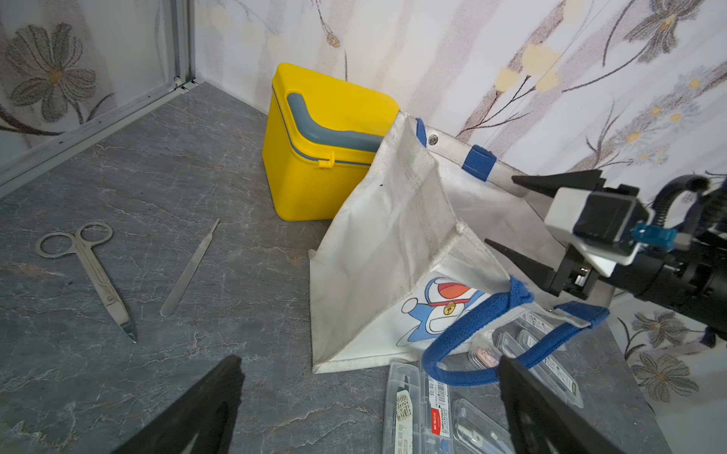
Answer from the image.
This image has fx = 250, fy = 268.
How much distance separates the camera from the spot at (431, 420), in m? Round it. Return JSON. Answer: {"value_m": 0.30}
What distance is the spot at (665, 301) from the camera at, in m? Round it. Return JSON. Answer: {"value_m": 0.21}
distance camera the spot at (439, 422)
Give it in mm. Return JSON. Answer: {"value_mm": 301}
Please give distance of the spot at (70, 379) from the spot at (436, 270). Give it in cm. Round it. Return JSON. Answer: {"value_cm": 30}
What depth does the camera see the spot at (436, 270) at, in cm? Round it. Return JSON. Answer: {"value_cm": 18}
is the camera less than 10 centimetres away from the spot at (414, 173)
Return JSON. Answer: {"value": false}
